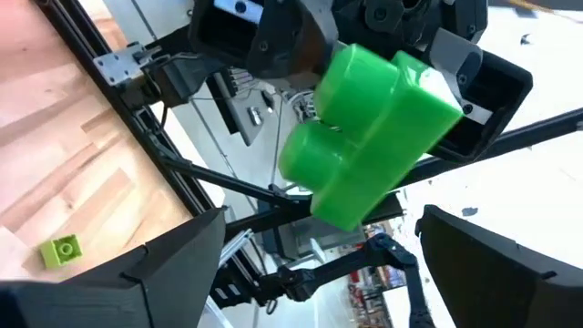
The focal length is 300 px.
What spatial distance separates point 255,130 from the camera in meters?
1.15

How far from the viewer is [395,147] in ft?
0.31

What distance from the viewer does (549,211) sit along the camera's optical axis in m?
3.12

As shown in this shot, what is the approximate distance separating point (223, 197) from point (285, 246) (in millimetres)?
1282

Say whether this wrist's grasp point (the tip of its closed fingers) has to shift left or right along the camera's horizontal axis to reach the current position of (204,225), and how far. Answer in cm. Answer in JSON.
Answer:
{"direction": "left", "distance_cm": 3.7}

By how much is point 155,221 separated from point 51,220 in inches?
7.43

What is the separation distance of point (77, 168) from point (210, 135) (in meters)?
2.51

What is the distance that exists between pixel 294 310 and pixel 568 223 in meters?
3.03

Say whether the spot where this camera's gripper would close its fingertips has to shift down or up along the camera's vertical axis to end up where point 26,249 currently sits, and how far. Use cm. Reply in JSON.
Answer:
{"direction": "down", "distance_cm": 7.5}

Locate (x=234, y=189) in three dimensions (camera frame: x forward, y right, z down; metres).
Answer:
(0.634, -0.128, 0.048)

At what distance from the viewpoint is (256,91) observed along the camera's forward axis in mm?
1340

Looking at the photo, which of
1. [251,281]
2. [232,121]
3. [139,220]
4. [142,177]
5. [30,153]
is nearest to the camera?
[30,153]

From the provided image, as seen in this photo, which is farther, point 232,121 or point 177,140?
point 232,121

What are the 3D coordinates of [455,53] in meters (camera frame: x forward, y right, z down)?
(0.144, 0.079, -0.056)

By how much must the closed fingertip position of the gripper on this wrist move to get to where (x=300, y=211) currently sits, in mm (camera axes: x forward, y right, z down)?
(553, 3, 82)

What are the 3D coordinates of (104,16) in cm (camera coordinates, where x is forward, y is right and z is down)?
(58.7, -38.2, -30.1)

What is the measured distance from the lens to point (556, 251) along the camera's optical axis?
301.5 centimetres

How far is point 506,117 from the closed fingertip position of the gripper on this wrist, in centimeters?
13.3

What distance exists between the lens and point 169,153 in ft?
1.99

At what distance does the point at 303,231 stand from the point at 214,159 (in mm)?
1080

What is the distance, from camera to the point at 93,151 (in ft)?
1.53

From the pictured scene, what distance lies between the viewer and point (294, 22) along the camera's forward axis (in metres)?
0.14

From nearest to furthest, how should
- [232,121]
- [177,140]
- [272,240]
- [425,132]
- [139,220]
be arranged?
[425,132] < [139,220] < [177,140] < [232,121] < [272,240]

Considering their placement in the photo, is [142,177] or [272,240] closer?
[142,177]

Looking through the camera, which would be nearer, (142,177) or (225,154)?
(142,177)

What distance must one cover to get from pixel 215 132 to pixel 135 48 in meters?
2.38

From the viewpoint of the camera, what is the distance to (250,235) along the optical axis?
2.274 ft
